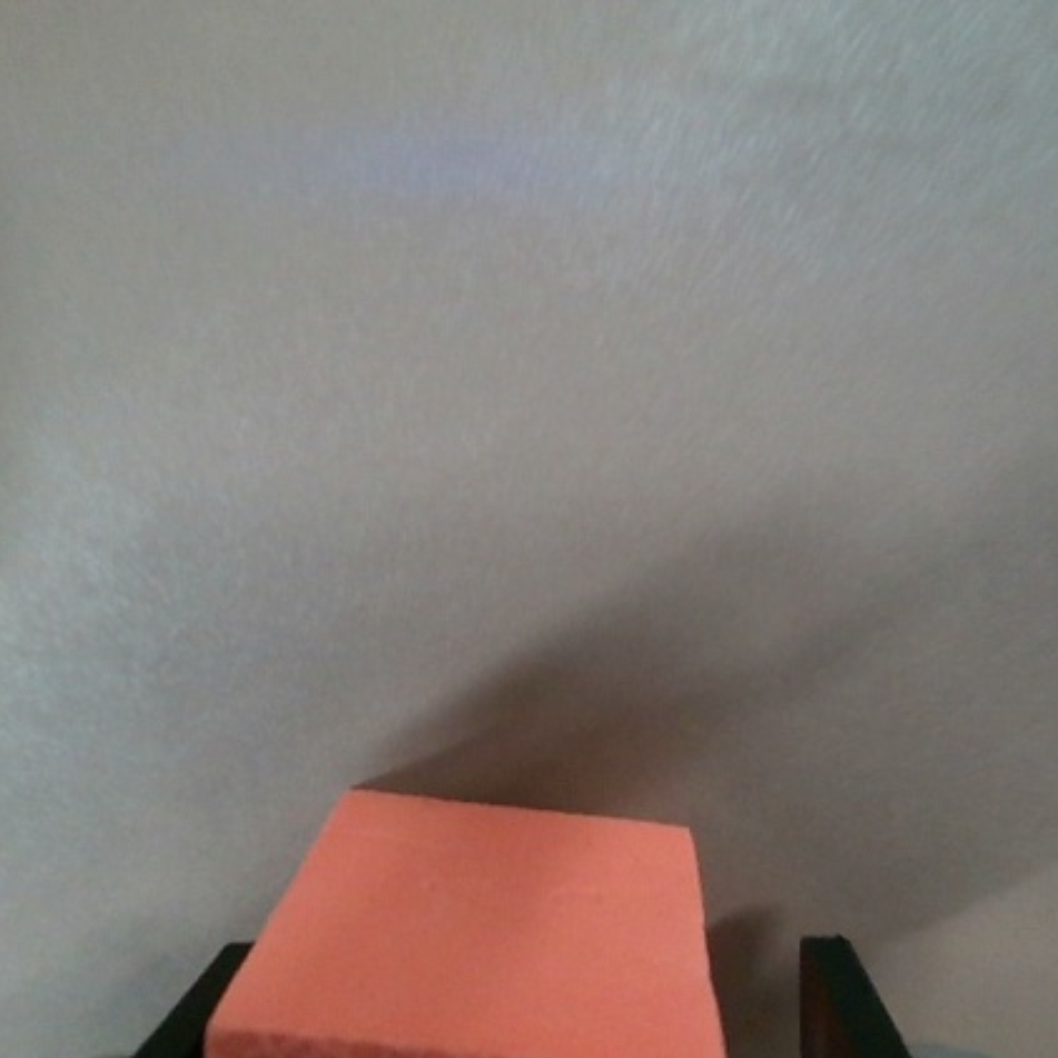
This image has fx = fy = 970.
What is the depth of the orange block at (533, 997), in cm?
11.6
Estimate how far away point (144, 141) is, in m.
0.142
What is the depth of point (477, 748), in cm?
16.3
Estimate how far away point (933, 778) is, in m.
0.162
